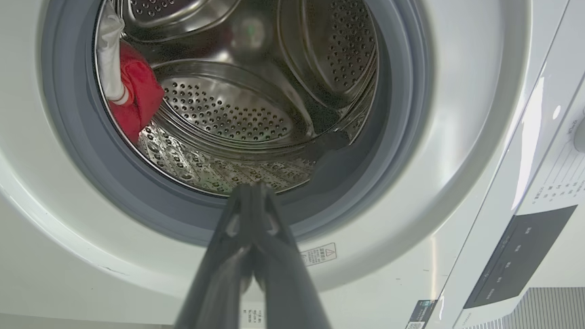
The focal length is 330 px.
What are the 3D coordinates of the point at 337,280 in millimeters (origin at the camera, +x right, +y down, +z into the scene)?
(53, 140, 404)

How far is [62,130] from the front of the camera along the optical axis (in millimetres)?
302

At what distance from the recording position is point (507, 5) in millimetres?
261

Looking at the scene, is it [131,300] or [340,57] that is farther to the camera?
[340,57]

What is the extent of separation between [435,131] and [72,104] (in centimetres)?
33.8

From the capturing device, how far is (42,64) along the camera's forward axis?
27.0 centimetres

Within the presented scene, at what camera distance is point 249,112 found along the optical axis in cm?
71.0

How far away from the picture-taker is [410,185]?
0.352m

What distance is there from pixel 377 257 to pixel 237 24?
474 millimetres

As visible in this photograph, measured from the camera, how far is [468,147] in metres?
0.328

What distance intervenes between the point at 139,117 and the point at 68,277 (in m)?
0.225

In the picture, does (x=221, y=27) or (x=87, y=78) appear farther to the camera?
(x=221, y=27)

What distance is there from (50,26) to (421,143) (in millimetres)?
341

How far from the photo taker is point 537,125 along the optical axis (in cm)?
31.1

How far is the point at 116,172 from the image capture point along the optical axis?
1.124 ft

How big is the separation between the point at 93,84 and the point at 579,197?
20.99 inches

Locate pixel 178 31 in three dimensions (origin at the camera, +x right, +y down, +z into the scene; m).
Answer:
(-0.214, -0.250, 0.613)

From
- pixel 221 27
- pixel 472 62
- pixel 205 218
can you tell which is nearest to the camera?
pixel 472 62

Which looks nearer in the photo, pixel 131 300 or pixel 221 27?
pixel 131 300

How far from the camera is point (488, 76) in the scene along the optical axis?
295 millimetres

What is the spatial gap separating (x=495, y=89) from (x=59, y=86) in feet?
1.250

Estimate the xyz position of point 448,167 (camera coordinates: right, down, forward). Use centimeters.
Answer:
(15.1, 0.3, 34.0)

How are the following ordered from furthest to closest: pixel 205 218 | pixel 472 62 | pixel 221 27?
pixel 221 27 → pixel 205 218 → pixel 472 62
